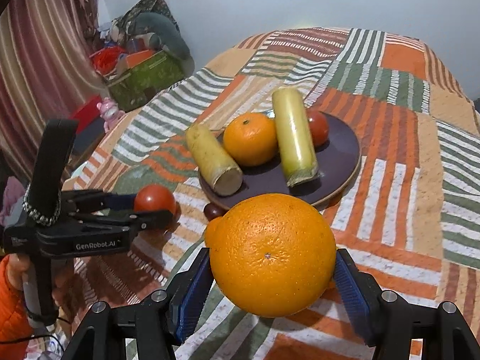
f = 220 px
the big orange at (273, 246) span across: 2.4 inches
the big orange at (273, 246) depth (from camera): 3.8 inches
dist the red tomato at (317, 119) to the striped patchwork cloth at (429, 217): 6.6 inches
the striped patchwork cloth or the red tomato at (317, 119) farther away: The red tomato
